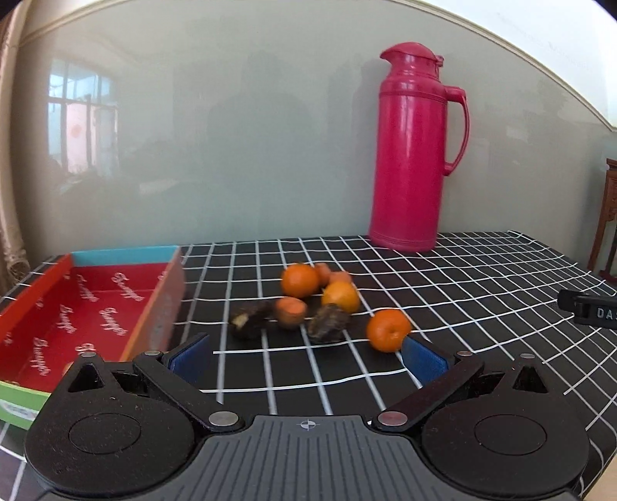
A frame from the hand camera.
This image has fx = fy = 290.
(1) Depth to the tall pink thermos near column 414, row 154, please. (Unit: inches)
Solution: about 17.2 in
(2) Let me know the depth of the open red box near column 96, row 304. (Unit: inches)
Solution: about 11.3 in
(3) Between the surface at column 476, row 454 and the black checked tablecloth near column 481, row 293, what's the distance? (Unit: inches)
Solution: about 14.9 in
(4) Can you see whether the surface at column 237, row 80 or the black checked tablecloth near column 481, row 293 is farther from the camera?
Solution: the surface at column 237, row 80
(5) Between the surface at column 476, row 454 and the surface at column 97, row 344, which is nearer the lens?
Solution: the surface at column 476, row 454
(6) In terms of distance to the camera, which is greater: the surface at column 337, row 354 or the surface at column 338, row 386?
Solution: the surface at column 337, row 354
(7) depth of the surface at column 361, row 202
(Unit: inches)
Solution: about 22.5 in
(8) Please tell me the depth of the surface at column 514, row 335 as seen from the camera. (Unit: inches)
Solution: about 10.3 in
